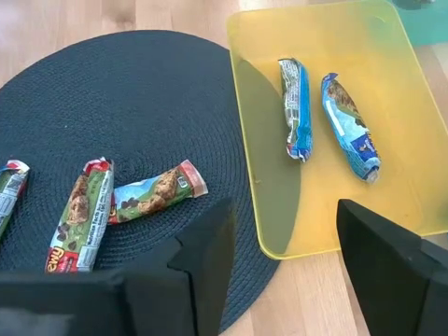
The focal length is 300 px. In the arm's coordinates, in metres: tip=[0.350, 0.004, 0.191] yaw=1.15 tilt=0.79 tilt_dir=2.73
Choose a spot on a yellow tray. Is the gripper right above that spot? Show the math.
Yellow tray: pixel (425, 150)
Where the gripper would land: (271, 271)
Error right in the picture ≈ 0.155 m
Error up in the picture ≈ 0.111 m
Picture right, in the arm's axes = (cos(yaw), sin(yaw)) = (cos(1.15), sin(1.15)) = (0.408, 0.913)
Picture up, in the arm's axes = (-sin(yaw), cos(yaw)) = (-0.913, 0.408)
Move = error right × picture right + error up × picture up = 0.155 × (0.408, 0.913) + 0.111 × (-0.913, 0.408) = (-0.038, 0.187) m
New position = tip + move = (0.350, 0.004) + (-0.038, 0.187) = (0.312, 0.191) m
Length of the move = √((-0.038)² + 0.187²) = 0.191 m
Lined up (within 0.02 m)? 0.191 ≥ 0.02, so no
